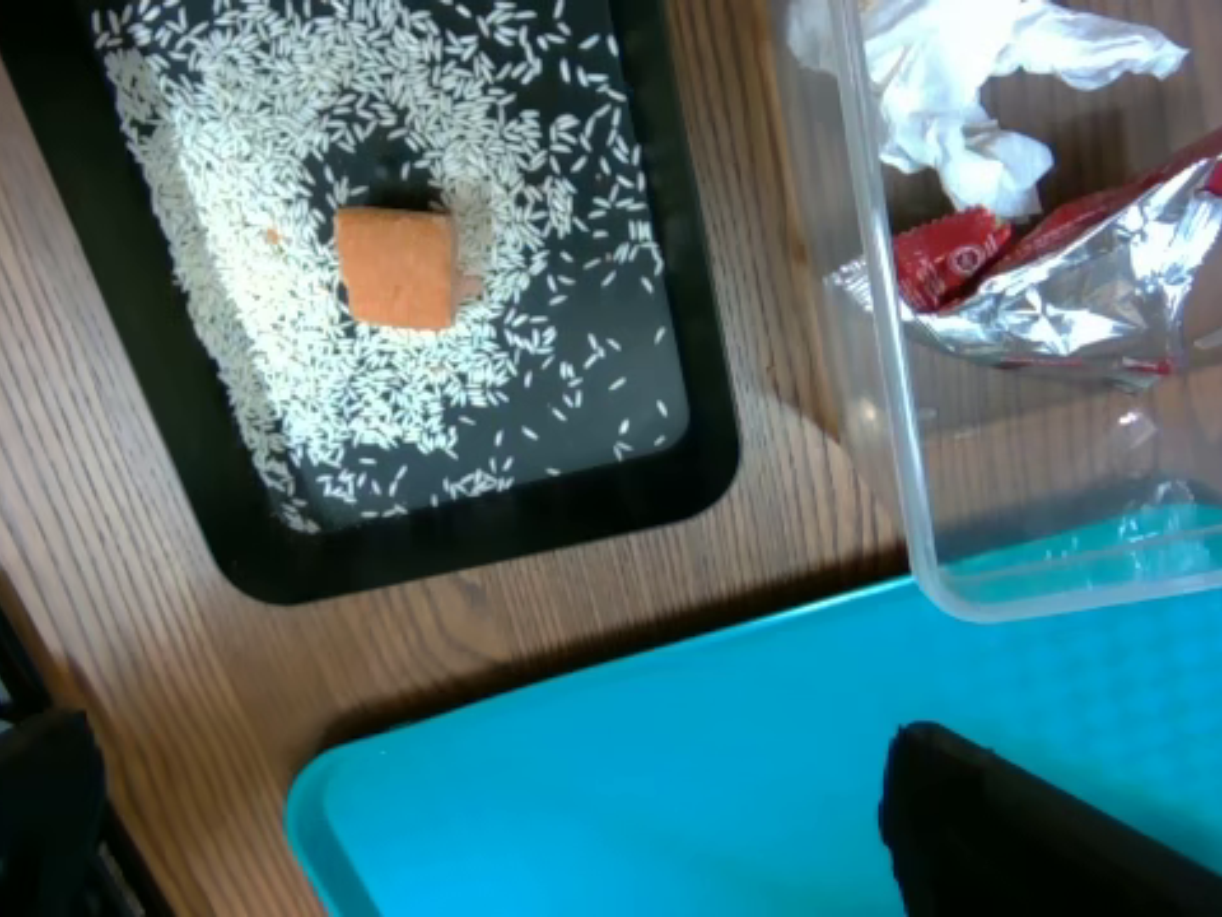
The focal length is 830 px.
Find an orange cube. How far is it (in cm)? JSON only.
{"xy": [398, 243], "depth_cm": 26.4}
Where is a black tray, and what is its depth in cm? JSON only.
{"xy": [283, 564], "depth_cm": 31.6}
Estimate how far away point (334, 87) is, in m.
0.27
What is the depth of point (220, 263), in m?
0.29
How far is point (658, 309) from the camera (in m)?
0.29
